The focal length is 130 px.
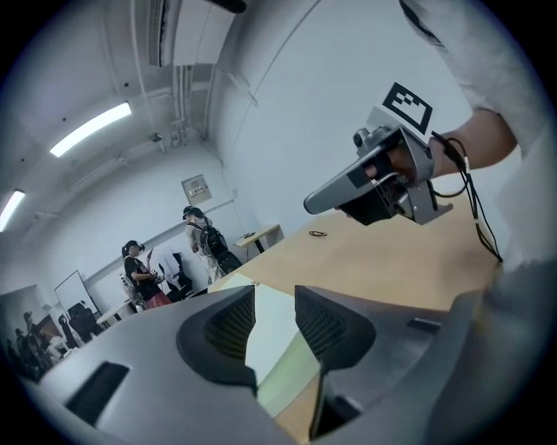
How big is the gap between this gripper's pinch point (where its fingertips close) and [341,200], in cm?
11.7

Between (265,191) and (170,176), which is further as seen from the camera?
(170,176)

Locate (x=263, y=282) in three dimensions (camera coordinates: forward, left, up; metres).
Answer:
(0.531, 0.063, -0.262)

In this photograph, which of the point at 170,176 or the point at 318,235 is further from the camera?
the point at 170,176

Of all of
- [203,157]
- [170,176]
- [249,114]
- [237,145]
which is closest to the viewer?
[249,114]

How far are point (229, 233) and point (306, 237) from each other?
2.27 m

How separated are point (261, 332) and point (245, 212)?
8.139 feet

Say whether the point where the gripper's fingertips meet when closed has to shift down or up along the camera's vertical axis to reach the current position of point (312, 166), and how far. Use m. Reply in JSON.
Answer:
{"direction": "up", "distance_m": 0.515}

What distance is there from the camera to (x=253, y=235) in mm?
1968

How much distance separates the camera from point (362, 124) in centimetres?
59.1

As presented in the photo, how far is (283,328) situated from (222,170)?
3.06 meters

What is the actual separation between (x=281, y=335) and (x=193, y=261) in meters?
2.72

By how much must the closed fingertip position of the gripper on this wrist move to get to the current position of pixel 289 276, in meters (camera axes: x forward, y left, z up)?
(0.380, -0.037, -0.161)

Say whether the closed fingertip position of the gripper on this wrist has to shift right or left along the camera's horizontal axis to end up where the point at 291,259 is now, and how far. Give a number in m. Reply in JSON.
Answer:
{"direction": "right", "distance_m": 0.060}

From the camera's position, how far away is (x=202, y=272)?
7.827ft

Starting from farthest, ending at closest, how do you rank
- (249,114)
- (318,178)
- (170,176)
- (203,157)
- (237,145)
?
(203,157)
(170,176)
(237,145)
(249,114)
(318,178)

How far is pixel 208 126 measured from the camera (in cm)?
219.0

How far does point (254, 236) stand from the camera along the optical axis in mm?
1839

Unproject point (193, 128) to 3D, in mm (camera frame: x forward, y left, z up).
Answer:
(2037, 1693, 1894)

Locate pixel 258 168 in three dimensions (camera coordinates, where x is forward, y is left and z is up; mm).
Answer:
(1635, 260, 707)

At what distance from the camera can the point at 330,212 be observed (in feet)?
3.50

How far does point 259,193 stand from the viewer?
6.177 ft

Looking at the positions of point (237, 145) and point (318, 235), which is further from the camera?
point (237, 145)

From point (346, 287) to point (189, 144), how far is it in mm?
3518

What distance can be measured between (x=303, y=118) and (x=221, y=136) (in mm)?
1874

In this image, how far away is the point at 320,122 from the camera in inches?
30.79

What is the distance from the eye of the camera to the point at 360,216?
0.17 m
